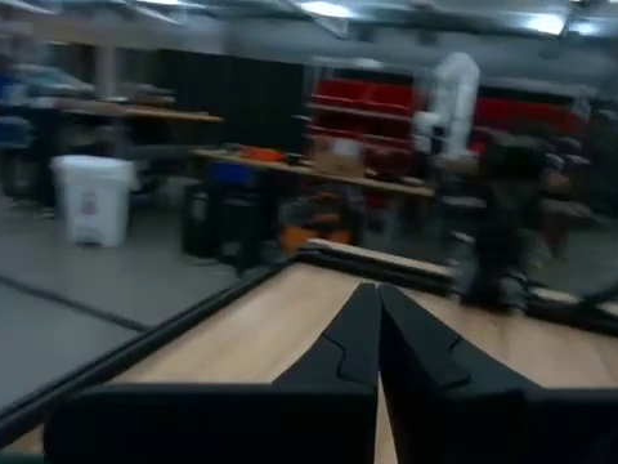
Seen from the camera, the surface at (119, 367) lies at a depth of 44 cm.
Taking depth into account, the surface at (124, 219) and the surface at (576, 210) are 359 cm apart.
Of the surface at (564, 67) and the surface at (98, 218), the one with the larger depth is the surface at (564, 67).
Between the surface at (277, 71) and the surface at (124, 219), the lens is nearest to the surface at (124, 219).
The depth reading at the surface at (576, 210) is 48 cm.
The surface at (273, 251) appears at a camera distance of 339 cm.
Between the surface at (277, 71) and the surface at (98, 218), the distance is 262 cm.
